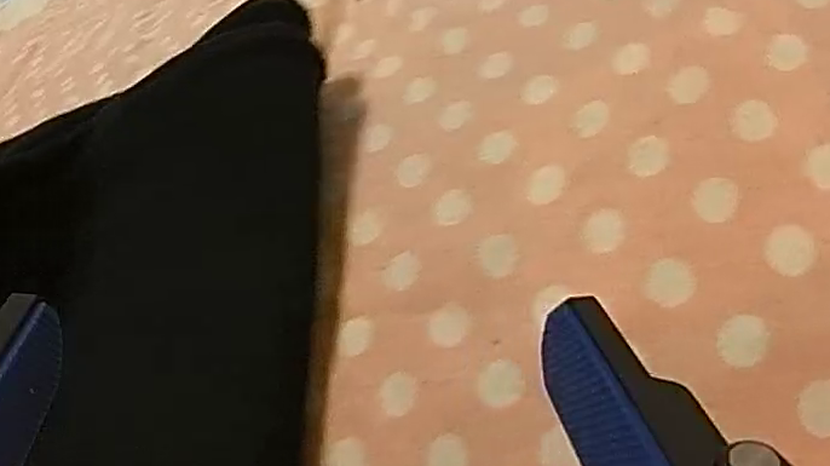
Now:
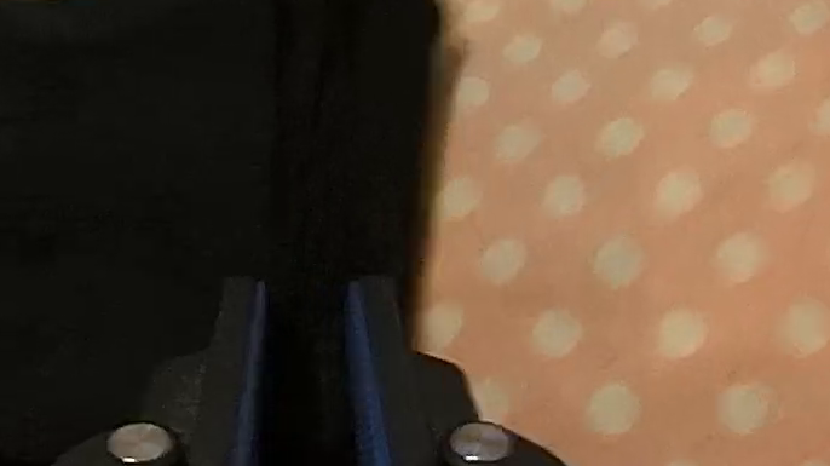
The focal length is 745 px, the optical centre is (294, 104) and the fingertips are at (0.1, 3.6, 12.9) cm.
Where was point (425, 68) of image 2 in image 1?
[316, 121]
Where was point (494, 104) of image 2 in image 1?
[395, 143]
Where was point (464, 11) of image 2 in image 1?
[372, 70]
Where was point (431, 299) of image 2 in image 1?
[346, 319]
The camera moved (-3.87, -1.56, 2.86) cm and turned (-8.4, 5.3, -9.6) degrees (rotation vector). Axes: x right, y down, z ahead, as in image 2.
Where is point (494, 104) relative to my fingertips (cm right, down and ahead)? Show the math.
In image 1: (395, 143)
Lens distortion: small
Without the rotation = (395, 143) rotated by (8.4, -5.3, 9.6) degrees = (327, 45)
Disparity in x = 327 - 494 = -167 px
Pixels from centre = 327 - 294 = 33 px
Depth = (focal length * move right - pixels from centre * move ahead) / disparity = (745 * (-3.87) - 33 * 2.86) / (-167) = (-2883.15 - 94.38) / (-167) = -2977.53 / (-167) = 17.8 cm
Right of the camera = (x - centre x) * depth / focal length = (494 - 294) * 17.8 / 745 = 4.8 cm
Down from the camera = (y - centre y) * depth / focal length = (104 - 104) * 17.8 / 745 = 0.0 cm
Offset = (right, down, depth) - fingertips = (4.8, 0.0, 17.8) - (0.1, 3.6, 12.9) = (4.7, -3.6, 4.9) cm
Between the fingers? no
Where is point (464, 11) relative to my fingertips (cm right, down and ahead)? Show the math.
In image 1: (372, 70)
Lens distortion: small
Without the rotation = (372, 70) rotated by (8.4, -5.3, 9.6) degrees = (318, -32)
Disparity in x = 318 - 464 = -146 px
Pixels from centre = 318 - 294 = 24 px
Depth = (focal length * move right - pixels from centre * move ahead) / disparity = (745 * (-3.87) - 24 * 2.86) / (-146) = (-2883.15 - 68.64) / (-146) = -2951.79 / (-146) = 20.2 cm
Right of the camera = (x - centre x) * depth / focal length = (464 - 294) * 20.2 / 745 = 4.6 cm
Down from the camera = (y - centre y) * depth / focal length = (11 - 104) * 20.2 / 745 = -2.5 cm
Offset = (right, down, depth) - fingertips = (4.6, -2.5, 20.2) - (0.1, 3.6, 12.9) = (4.5, -6.1, 7.3) cm
Between the fingers? no
